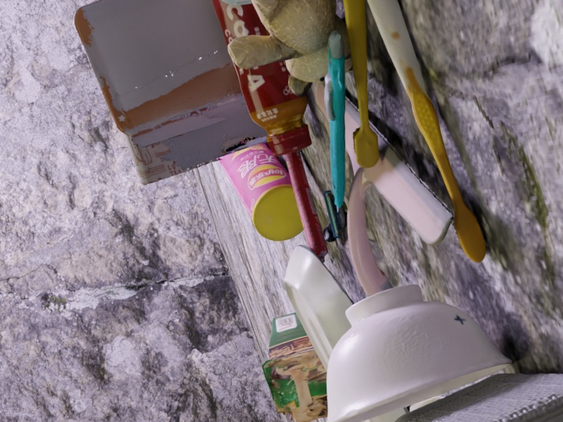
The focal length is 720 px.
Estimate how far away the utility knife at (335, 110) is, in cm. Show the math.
Edge pixels: (336, 31), (335, 208)
True span across the view: about 11.8 cm
Span in pixels = sqrt((336 - 335)^2 + (208 - 31)^2) = 177 px
Distance from the camera = focal length * true span / span in pixels = 720 * 11.8 / 177 = 48.0 cm
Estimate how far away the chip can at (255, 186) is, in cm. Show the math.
Edge pixels: (243, 147), (291, 239)
True span across the view: about 13.1 cm
Span in pixels = sqrt((291 - 243)^2 + (239 - 147)^2) = 104 px
Distance from the camera = focal length * true span / span in pixels = 720 * 13.1 / 104 = 90.7 cm
